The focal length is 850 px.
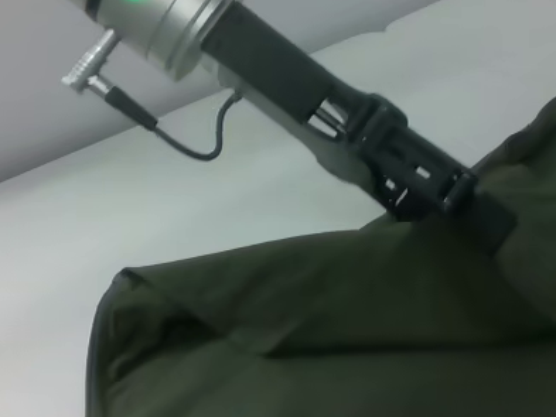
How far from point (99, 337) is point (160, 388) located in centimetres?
6.3

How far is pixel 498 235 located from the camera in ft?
1.344

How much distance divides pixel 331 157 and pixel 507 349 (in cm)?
12.5

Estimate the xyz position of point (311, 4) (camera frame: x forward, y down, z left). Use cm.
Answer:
(83.6, -19.9, -3.3)

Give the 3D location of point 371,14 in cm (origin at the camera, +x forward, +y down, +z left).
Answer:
(86.7, -19.6, -9.4)

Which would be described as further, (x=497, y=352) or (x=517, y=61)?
(x=517, y=61)

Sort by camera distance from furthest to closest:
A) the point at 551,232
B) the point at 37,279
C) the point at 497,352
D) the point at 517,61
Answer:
the point at 517,61
the point at 37,279
the point at 551,232
the point at 497,352

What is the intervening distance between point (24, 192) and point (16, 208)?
27 millimetres

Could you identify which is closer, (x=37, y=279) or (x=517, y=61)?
(x=37, y=279)

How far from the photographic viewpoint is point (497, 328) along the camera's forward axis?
388 millimetres

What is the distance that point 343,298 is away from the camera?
1.438ft

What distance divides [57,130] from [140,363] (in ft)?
1.292

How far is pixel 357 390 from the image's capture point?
37.9cm

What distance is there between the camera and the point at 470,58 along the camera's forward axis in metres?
0.709

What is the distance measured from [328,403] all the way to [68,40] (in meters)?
0.492

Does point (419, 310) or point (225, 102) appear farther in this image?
point (225, 102)

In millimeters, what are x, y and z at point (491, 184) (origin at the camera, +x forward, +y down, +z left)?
(493, -14, -122)

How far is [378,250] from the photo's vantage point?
0.454m

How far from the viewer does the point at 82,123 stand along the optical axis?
0.791 metres

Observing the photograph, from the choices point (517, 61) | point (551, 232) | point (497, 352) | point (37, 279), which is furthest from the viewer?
point (517, 61)

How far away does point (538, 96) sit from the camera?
1.987 feet

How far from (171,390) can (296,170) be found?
0.235m

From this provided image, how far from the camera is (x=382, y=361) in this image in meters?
0.391
